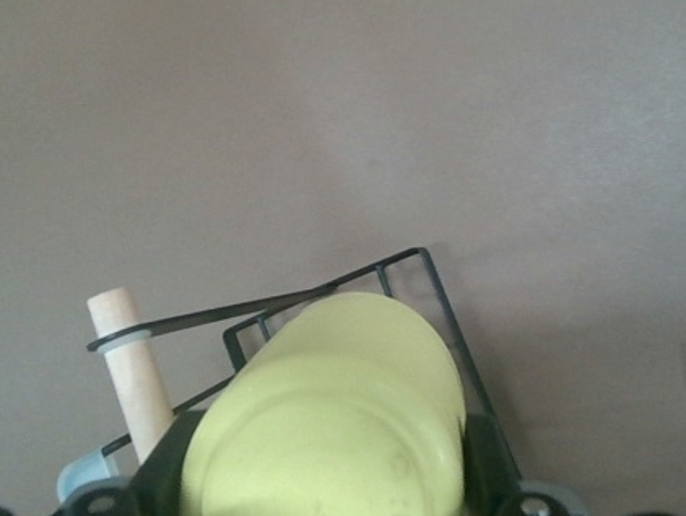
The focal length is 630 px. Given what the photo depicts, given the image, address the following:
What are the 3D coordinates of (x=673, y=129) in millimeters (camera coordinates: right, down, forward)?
(163, -63, 296)

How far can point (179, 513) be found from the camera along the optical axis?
13.5 cm

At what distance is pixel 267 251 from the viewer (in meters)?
0.38

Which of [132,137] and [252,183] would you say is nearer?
[252,183]

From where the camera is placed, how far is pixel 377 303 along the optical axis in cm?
17.9

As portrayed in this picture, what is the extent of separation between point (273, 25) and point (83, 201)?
0.562ft

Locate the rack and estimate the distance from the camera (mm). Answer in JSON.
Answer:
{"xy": [412, 269], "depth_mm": 346}

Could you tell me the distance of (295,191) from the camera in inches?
14.54

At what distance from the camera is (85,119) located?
1.374 feet

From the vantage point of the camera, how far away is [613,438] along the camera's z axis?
31.2cm

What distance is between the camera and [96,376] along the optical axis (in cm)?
42.2

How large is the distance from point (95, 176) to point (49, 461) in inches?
7.55

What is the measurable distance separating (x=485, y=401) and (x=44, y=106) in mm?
342

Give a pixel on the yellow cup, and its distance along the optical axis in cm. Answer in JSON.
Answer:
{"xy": [322, 448], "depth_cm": 12.4}

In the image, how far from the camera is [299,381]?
0.424 feet

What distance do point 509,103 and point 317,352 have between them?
0.23 meters

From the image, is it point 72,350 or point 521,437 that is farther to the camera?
point 72,350

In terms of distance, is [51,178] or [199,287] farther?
[51,178]

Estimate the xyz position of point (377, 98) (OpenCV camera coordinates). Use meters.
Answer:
(0.020, -0.090, 0.350)
